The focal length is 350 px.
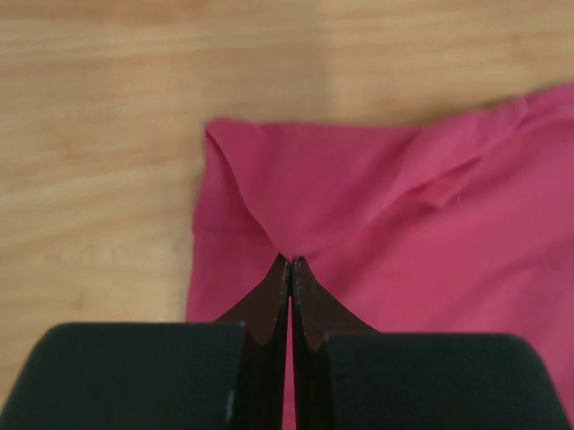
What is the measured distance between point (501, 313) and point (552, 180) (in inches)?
3.48

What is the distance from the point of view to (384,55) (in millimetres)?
201

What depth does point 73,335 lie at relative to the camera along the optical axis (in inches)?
1.30

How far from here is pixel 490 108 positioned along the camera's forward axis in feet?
0.686

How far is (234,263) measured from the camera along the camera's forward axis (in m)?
0.192

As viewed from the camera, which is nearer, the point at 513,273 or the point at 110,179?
the point at 110,179

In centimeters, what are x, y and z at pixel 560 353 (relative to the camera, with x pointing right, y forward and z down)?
(17.2, 22.3, 8.8)

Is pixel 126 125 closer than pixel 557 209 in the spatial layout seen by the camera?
Yes

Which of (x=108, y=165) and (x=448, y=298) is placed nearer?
(x=108, y=165)

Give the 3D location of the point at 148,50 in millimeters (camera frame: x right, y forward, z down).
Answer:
(-77, 184, -89)

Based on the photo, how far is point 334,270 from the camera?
19.9 cm

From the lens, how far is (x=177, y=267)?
19.0cm

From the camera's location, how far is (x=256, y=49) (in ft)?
0.624

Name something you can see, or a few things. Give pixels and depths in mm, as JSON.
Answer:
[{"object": "cloth", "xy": [359, 206], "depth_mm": 193}]

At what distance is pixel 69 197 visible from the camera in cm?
18.0

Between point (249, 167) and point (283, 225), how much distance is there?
36 millimetres

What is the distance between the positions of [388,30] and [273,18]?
0.218 feet

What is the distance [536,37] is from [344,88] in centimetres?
12.9
